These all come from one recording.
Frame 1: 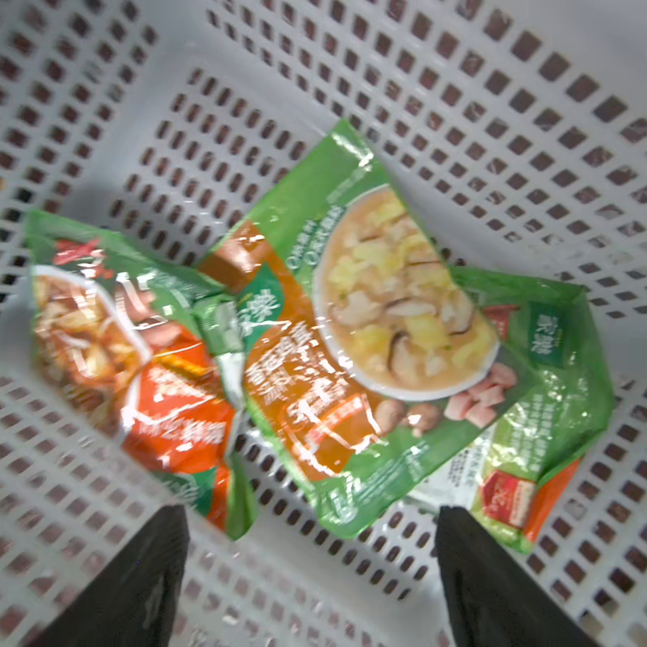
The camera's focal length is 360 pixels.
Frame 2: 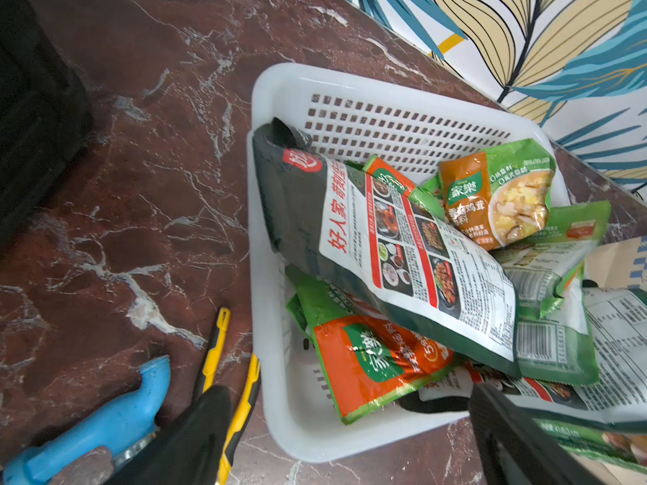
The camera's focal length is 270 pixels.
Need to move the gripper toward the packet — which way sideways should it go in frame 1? left
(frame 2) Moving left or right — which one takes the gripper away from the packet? left
